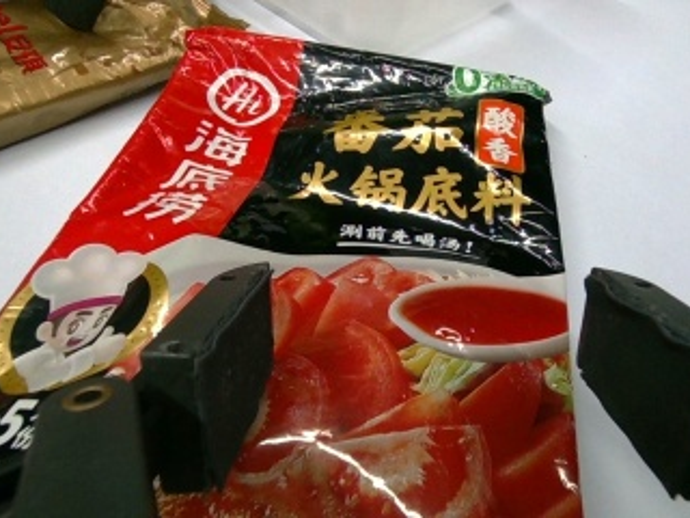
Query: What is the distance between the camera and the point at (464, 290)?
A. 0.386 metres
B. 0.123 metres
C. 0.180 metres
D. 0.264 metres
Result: B. 0.123 metres
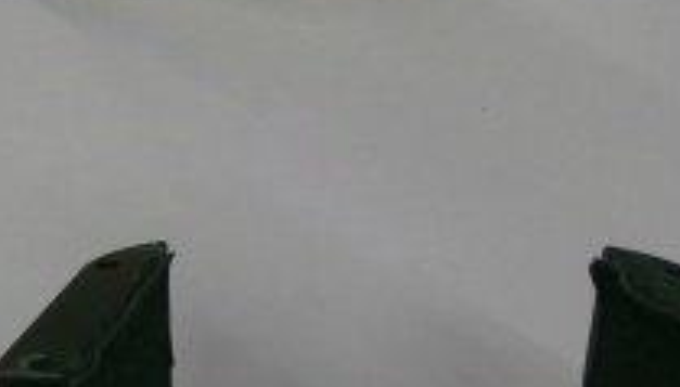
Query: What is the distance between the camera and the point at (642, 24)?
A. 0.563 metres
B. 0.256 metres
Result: B. 0.256 metres
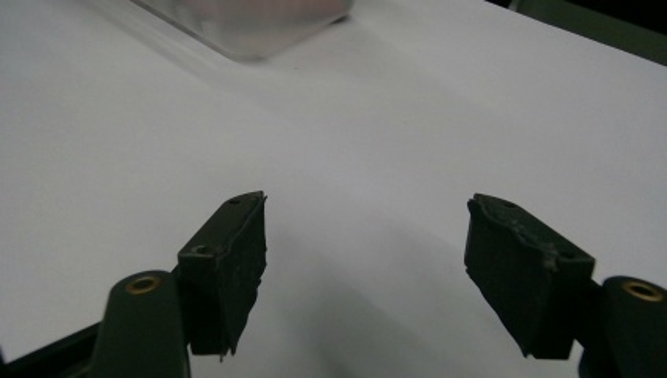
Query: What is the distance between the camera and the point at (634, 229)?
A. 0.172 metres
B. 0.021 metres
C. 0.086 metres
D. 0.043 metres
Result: A. 0.172 metres
